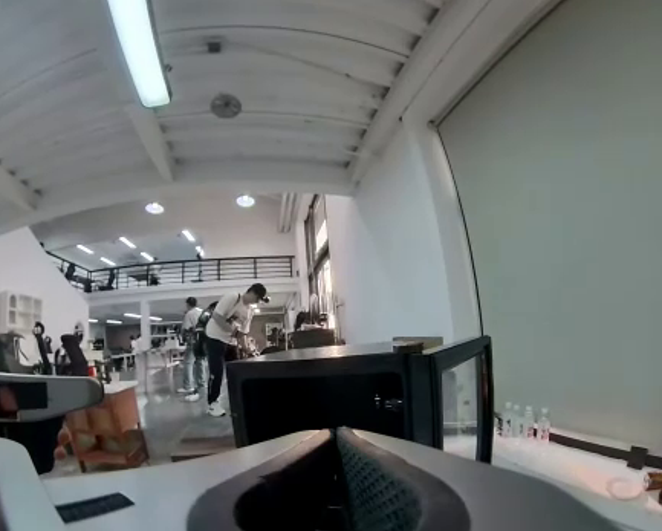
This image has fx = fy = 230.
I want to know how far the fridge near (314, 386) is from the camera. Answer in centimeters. Looks like 41.9cm.
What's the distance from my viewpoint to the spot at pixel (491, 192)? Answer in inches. It's roughly 51.2in from the lens.
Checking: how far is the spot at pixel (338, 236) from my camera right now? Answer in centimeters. 349.8cm.
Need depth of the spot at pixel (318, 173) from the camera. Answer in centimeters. That's 271.3cm.
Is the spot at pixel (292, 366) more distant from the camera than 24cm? yes
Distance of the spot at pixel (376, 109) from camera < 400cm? yes
